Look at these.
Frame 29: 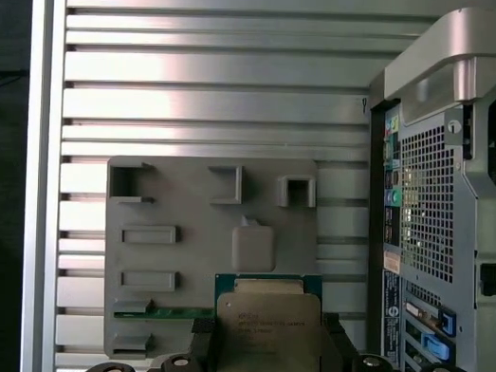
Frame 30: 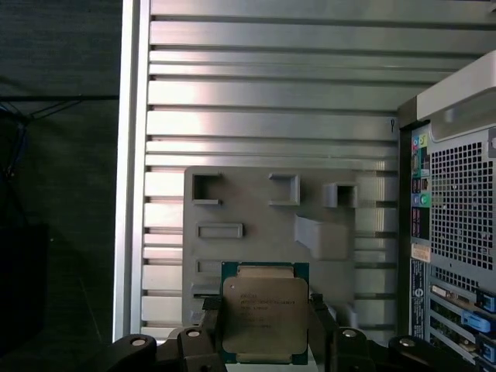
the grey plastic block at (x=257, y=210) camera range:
39.0 centimeters
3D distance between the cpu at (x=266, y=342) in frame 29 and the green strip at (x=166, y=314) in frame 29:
24.2 centimeters
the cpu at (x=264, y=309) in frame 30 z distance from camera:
15.2 centimeters
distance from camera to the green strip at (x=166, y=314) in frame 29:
36.9 centimeters
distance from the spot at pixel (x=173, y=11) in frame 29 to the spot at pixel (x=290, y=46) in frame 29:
13.1 centimeters
